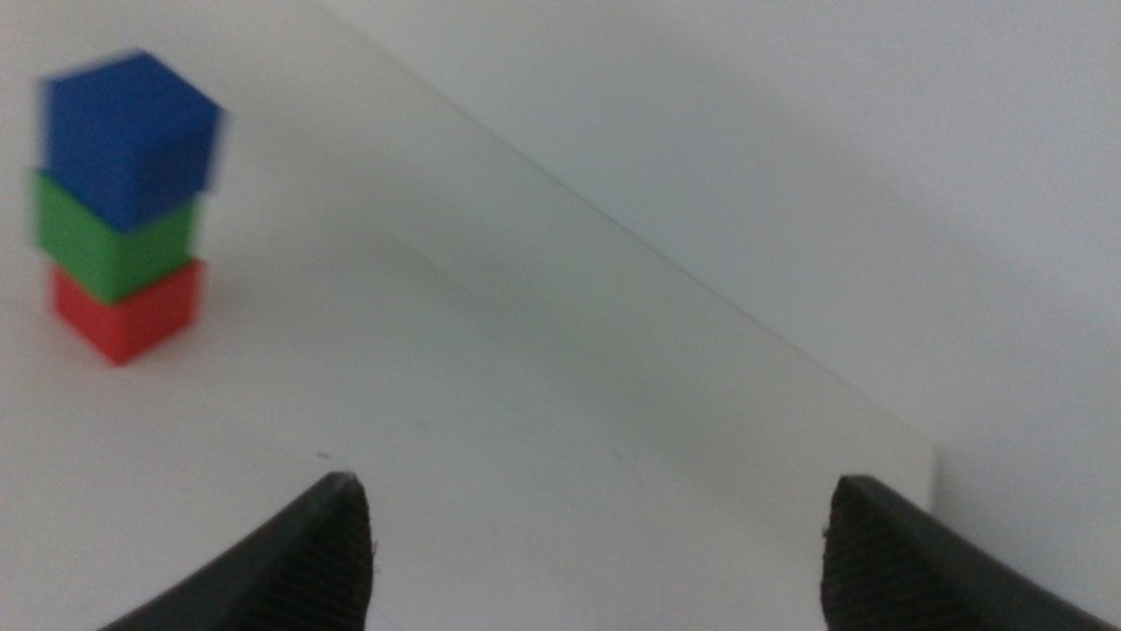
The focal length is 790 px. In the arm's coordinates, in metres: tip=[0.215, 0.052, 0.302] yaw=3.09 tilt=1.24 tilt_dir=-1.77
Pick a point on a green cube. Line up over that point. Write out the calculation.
Green cube: pixel (114, 262)
Going straight down, the gripper lands: below the image
Gap right in the image ~ -0.148 m
Gap up in the image ~ 0.223 m
Image right, in the arm's axes = (cos(yaw), sin(yaw)) = (cos(3.09), sin(3.09)) = (-0.999, 0.052)
Image up, in the arm's axes = (-sin(yaw), cos(yaw)) = (-0.052, -0.999)
Move = gap right * image right + gap up * image up = -0.148 * (-0.999, 0.052) + 0.223 * (-0.052, -0.999) = (0.136, -0.230) m
Goal = tip + move = (0.215, 0.052) + (0.136, -0.230) = (0.351, -0.178) m
Length of the move = sqrt(0.136**2 + (-0.230)**2) = 0.267 m
Lined up before moving (within 0.02 m)? 0.267 >= 0.02, so no
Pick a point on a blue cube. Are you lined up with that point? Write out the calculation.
Blue cube: pixel (130, 116)
Going straight down, the gripper lands: below the image
Gap right in the image ~ -0.149 m
Gap up in the image ~ 0.233 m
Image right, in the arm's axes = (cos(yaw), sin(yaw)) = (cos(3.09), sin(3.09)) = (-0.999, 0.052)
Image up, in the arm's axes = (-sin(yaw), cos(yaw)) = (-0.052, -0.999)
Move = gap right * image right + gap up * image up = -0.149 * (-0.999, 0.052) + 0.233 * (-0.052, -0.999) = (0.137, -0.241) m
Goal = tip + move = (0.215, 0.052) + (0.137, -0.241) = (0.352, -0.189) m
Length of the move = sqrt(0.137**2 + (-0.241)**2) = 0.277 m
Lined up (within 0.02 m)? 0.277 >= 0.02, so no
